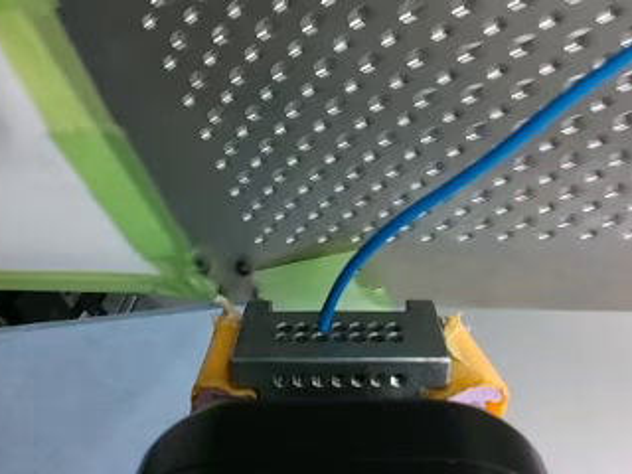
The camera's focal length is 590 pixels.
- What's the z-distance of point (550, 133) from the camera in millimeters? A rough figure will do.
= 261
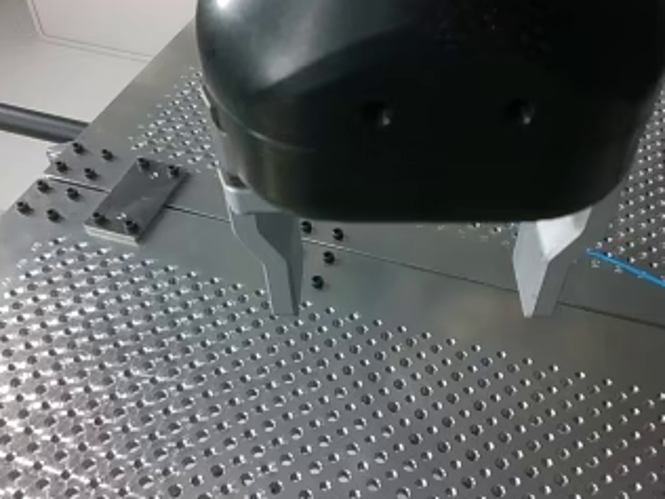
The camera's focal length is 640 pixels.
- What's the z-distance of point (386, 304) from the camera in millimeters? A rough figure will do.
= 521
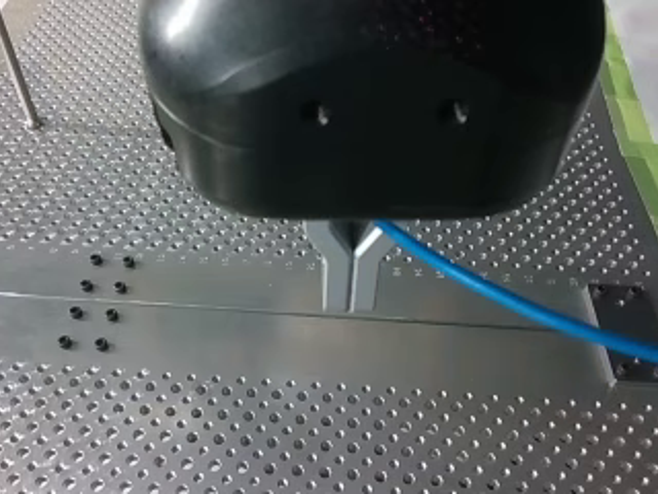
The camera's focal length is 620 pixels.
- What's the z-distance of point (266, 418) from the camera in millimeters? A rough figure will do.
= 472
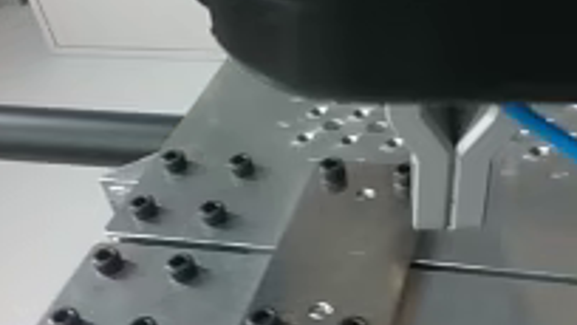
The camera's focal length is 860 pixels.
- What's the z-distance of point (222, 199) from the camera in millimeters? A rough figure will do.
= 346
